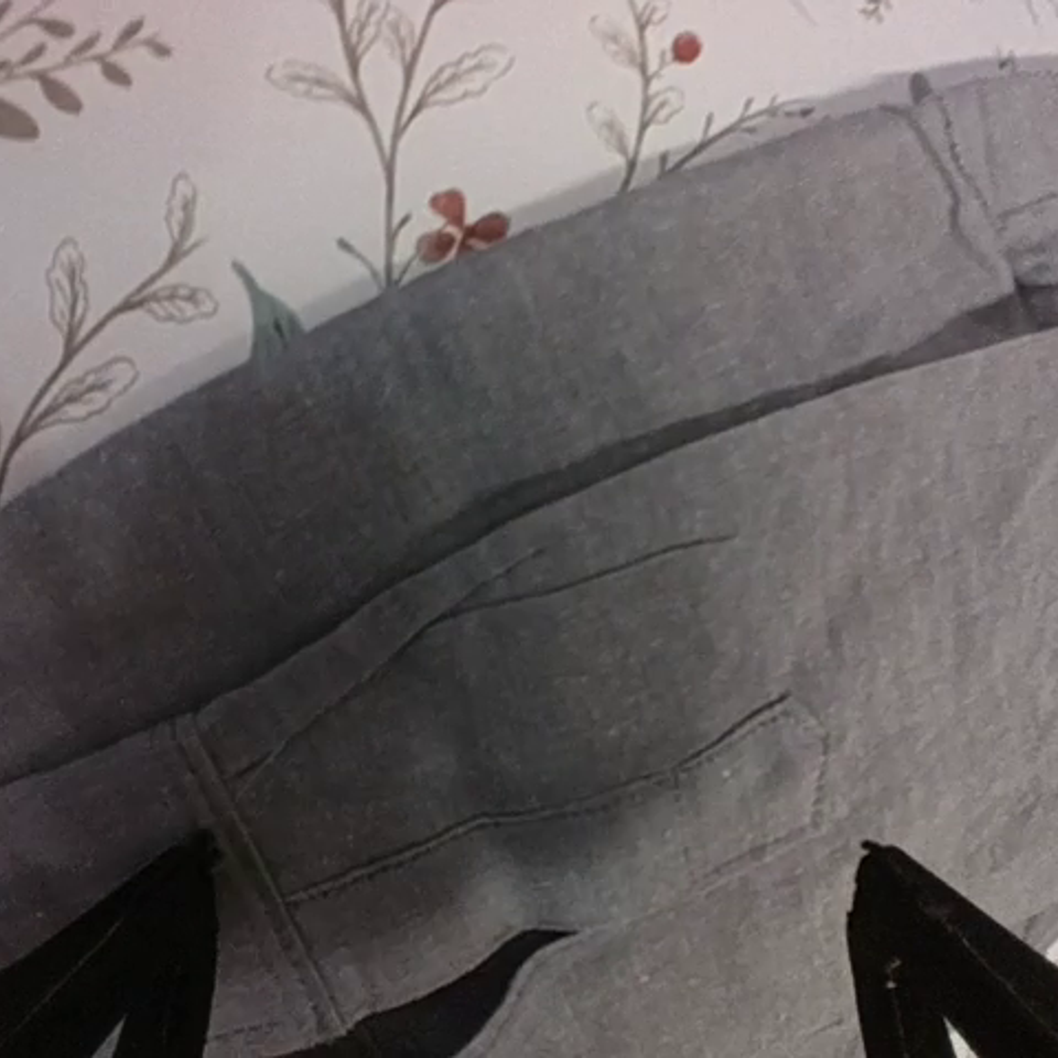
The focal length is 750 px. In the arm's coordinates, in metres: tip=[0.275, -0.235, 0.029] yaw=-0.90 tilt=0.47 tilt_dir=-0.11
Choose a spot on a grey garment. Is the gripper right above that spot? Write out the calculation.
Grey garment: pixel (761, 519)
Spot straight below the gripper: (498, 842)
Offset right in the image ≈ 0.046 m
Offset up in the image ≈ 0.049 m
Image right, in the arm's axes = (cos(yaw), sin(yaw)) = (cos(-0.90), sin(-0.90)) = (0.622, -0.783)
Image up, in the arm's axes = (-sin(yaw), cos(yaw)) = (0.783, 0.622)
Move = offset right × image right + offset up × image up = 0.046 × (0.622, -0.783) + 0.049 × (0.783, 0.622) = (0.067, -0.006) m
Target = tip + move = (0.275, -0.235) + (0.067, -0.006) = (0.342, -0.241) m
Distance to move = √(0.067² + (-0.006)²) = 0.067 m
Lined up (within 0.02 m)? 0.067 ≥ 0.02, so no
